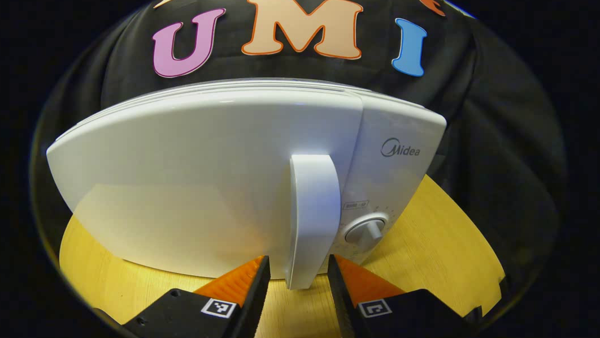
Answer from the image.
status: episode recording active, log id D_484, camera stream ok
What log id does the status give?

D_484

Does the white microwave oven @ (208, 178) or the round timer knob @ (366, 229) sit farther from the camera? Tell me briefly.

Probably the round timer knob.

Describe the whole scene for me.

A white Midea microwave with its door shut sits on a light yellow wooden surface, seen through a wide-angle lens. Behind it is black fabric with colorful cut-out letters on it, including U, M and I. Two dark gripper fingers with orange parts and square markers reach in from the bottom.

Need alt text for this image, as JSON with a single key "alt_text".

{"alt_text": "Fisheye view of a gripper in front of a white microwave on a yellow wooden surface, with colorful letters on black fabric behind"}

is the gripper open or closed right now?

open

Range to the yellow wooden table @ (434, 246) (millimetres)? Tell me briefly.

Approximately 245 millimeters.

